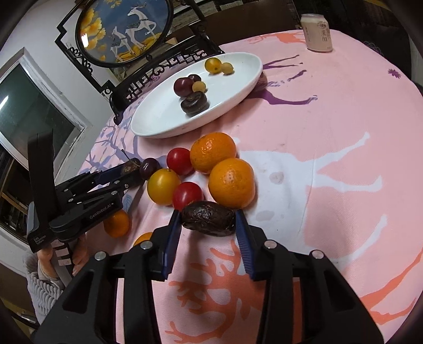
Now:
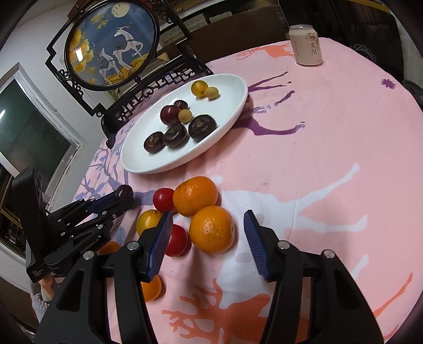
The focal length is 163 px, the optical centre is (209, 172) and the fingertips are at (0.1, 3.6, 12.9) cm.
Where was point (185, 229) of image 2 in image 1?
[201, 187]
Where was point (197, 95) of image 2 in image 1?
[210, 71]
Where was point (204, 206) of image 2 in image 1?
[224, 159]
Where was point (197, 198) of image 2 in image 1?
[217, 149]
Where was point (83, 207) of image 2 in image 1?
[89, 178]
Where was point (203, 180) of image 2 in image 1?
[222, 135]
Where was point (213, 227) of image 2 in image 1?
[237, 174]
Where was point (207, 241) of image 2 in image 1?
[229, 190]
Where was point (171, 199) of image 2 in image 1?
[187, 157]
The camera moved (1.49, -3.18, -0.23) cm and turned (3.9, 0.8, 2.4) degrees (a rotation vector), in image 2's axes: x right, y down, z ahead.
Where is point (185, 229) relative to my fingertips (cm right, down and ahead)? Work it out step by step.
Match in image 1: (201, 187)
Lens distortion: too large to triangulate
Depth ≈ 16.5 cm
Right of the camera ≈ -2.5 cm
Down from the camera ≈ 6.0 cm
From the fingertips = (right, down, depth) - fingertips = (-2.5, 6.0, 16.5) - (0.1, 3.6, 12.9) = (-2.6, 2.4, 3.6) cm
Is that point where the fingertips would close? no
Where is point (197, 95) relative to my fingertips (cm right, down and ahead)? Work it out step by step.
Match in image 1: (210, 71)
Lens distortion: too large to triangulate
Depth ≈ 30.8 cm
Right of the camera ≈ -2.4 cm
Down from the camera ≈ -15.8 cm
From the fingertips = (right, down, depth) - fingertips = (-2.4, -15.8, 30.8) - (0.1, 3.6, 12.9) = (-2.5, -19.4, 17.9) cm
Is that point where the fingertips would close? no
